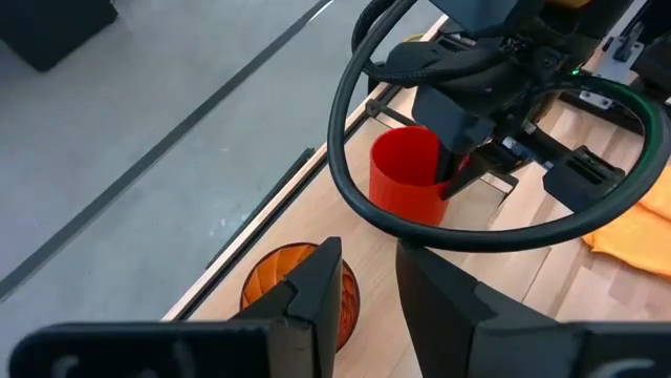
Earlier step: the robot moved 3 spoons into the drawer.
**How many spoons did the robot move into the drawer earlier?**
The robot moved 3 spoons into the drawer.

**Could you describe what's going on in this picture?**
A wood-topped table holds a red cup and a round orange-brown dish with a ridged inside. A dark robot arm with a thick looping black cable reaches in near the cup, and the camera's own black gripper fingers show at the bottom. An orange cloth lies at the right, and a grey floor with a dark stripe is visible beyond the table.

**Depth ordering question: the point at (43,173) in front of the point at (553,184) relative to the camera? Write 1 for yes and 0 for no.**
0

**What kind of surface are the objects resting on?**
A light wooden tabletop

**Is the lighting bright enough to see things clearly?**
Yes, bright and even

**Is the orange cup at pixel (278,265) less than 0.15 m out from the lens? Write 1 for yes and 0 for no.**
0

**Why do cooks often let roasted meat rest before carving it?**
Resting helps the meat hold on to its juices when it is cut.

